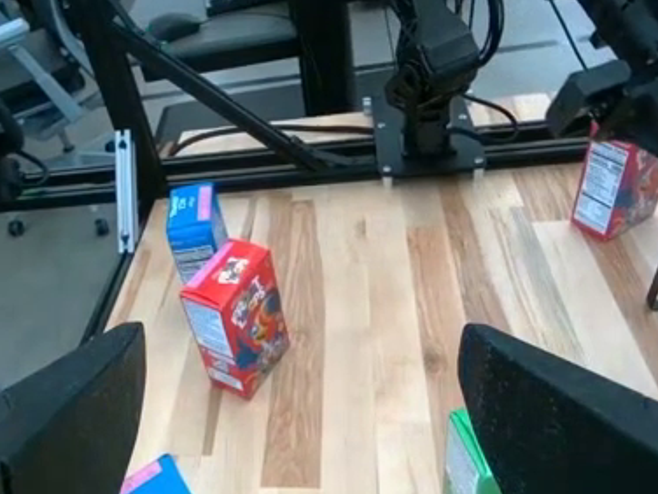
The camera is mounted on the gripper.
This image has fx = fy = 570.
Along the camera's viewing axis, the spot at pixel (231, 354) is 45.5 cm out.
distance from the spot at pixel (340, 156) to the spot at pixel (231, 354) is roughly 37.0 cm
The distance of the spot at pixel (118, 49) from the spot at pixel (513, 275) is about 48.9 cm.
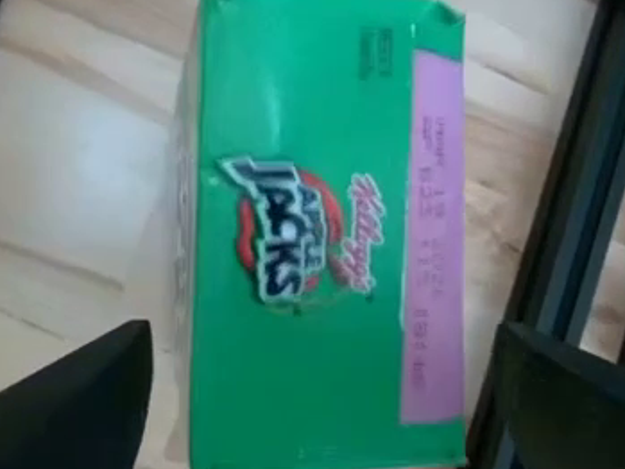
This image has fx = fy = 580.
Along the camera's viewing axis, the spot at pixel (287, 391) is 8.0 cm out.
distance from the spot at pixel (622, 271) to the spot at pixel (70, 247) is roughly 20.7 cm
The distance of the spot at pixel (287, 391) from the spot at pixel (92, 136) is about 14.2 cm.
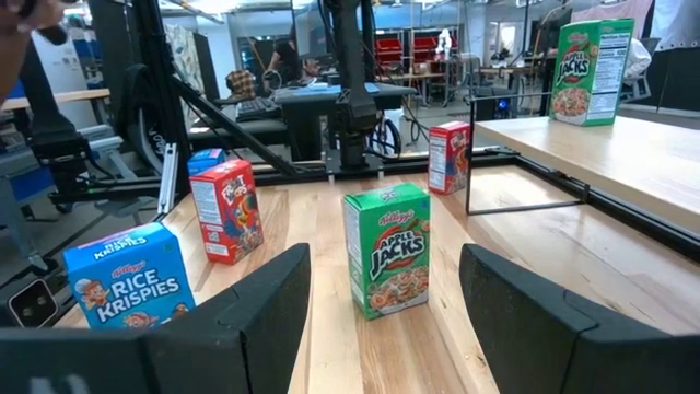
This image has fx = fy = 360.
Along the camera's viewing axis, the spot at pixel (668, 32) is 343.9 cm out.
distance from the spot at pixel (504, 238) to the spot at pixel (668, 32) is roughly 444.6 cm
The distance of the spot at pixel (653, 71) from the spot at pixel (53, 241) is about 514.2 cm.
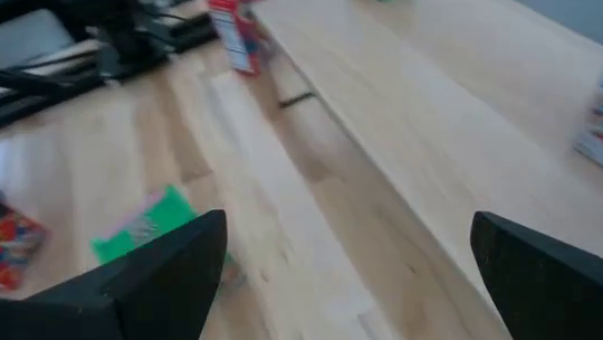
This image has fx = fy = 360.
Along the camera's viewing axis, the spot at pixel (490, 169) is 20.6 cm out.
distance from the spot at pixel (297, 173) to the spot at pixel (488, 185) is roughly 25.2 cm
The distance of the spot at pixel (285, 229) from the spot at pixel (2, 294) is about 31.5 cm.
